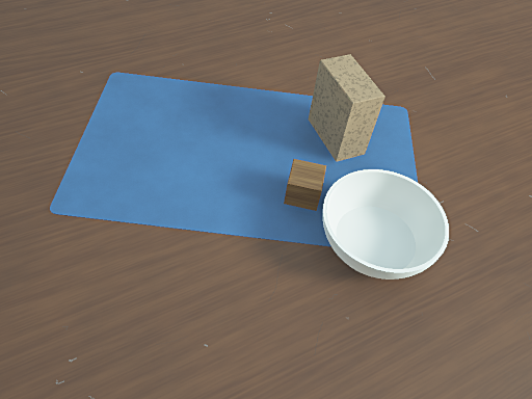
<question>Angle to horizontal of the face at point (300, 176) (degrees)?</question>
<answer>0</answer>
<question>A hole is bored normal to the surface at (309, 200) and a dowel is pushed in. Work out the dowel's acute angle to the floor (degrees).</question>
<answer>0</answer>
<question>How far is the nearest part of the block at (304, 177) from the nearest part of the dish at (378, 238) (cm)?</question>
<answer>0.7</answer>
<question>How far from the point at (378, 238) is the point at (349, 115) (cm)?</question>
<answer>12.4</answer>
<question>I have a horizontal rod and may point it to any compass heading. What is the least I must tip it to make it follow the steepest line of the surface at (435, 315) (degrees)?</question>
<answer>0</answer>
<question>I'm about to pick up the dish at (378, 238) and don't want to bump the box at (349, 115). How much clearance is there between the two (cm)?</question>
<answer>4.8</answer>
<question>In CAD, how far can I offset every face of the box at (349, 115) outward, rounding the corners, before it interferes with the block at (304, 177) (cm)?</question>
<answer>4.1</answer>
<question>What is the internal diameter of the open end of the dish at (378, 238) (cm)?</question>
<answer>10.9</answer>
